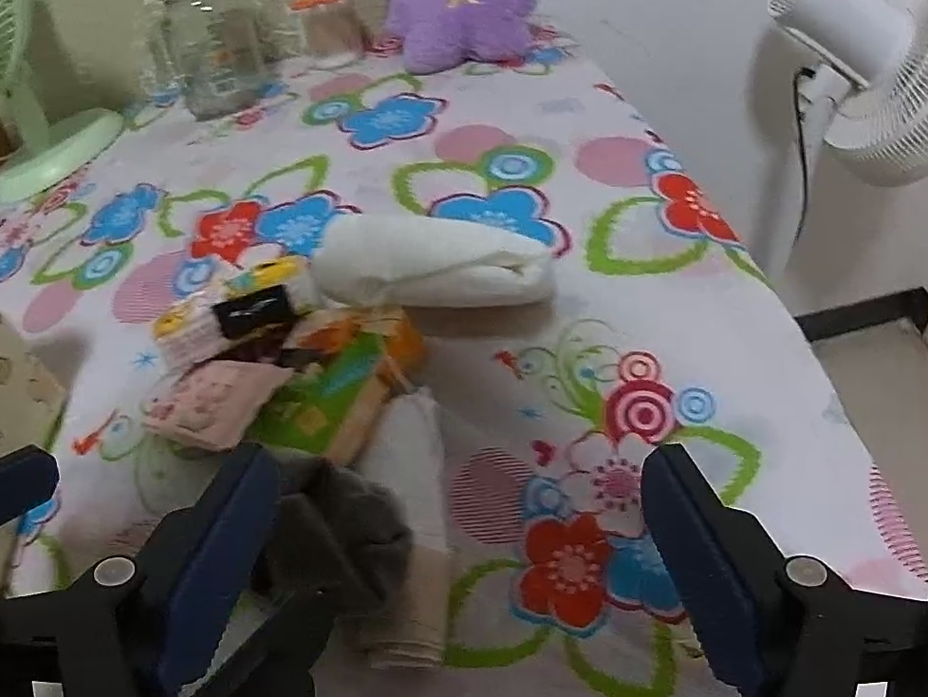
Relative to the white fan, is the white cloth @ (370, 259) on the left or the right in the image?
left
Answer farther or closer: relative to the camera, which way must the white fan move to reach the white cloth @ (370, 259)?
closer
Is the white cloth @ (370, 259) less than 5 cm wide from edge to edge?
yes
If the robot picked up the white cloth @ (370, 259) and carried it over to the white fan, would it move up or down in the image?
up
